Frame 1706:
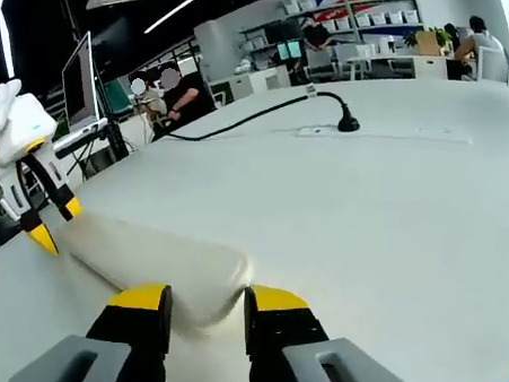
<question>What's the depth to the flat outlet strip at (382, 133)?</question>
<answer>31.6 centimeters</answer>
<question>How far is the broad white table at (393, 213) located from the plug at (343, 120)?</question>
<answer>21.5 centimeters</answer>
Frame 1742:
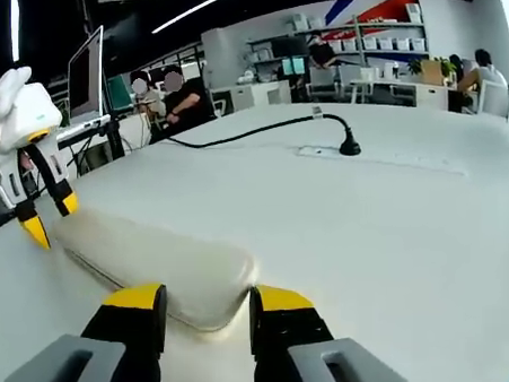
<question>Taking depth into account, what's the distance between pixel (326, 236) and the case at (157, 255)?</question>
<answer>14.2 centimeters</answer>
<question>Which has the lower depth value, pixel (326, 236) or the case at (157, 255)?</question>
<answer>the case at (157, 255)</answer>
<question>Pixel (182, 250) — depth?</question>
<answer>14.8 centimeters</answer>
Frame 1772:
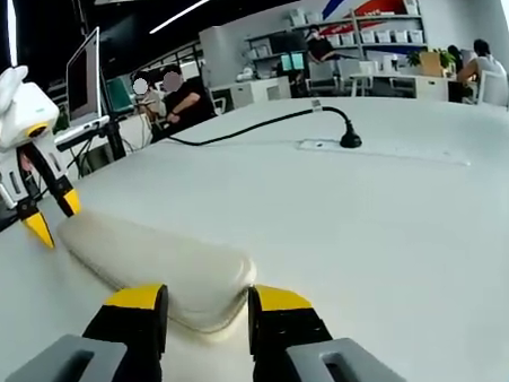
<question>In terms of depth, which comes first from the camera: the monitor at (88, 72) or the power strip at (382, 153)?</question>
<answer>the power strip</answer>
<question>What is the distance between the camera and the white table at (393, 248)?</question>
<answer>16.5 centimeters</answer>
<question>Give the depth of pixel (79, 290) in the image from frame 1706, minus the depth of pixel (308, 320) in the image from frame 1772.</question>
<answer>8.3 centimeters</answer>
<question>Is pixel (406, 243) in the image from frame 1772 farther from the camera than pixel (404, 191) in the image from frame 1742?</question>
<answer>nope</answer>
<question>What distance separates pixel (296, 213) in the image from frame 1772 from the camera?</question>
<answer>23.2 centimeters</answer>
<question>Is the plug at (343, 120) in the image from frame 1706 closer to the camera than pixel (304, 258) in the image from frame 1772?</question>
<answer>nope</answer>
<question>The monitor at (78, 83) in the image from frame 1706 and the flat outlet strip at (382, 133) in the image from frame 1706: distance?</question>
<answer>74.2 centimeters</answer>
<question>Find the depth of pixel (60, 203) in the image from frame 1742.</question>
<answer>21.7 centimeters</answer>
